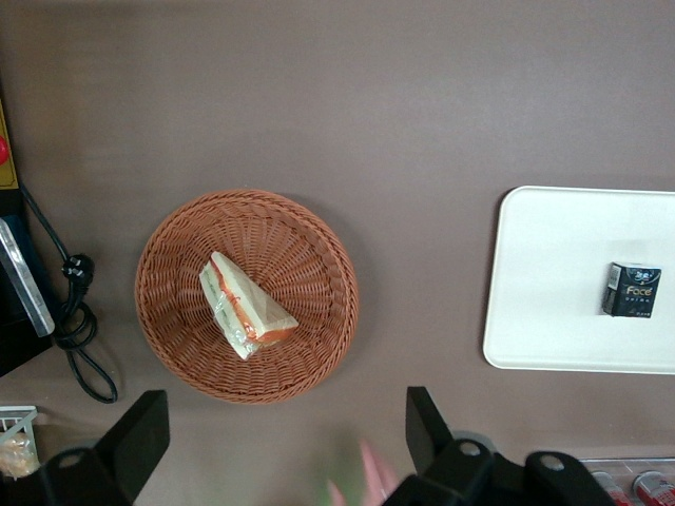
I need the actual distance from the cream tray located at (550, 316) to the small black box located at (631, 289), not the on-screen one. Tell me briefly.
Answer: ~0.107 m
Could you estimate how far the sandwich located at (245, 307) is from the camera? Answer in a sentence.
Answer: It's roughly 0.486 m from the lens.
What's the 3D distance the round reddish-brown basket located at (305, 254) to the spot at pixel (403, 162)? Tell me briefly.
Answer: About 0.181 m.
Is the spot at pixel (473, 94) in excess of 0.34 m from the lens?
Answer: yes
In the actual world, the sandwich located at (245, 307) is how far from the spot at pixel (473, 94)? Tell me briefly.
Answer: Estimated: 0.395 m.
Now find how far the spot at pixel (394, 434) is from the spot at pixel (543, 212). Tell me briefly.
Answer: Somewhere around 0.398 m.
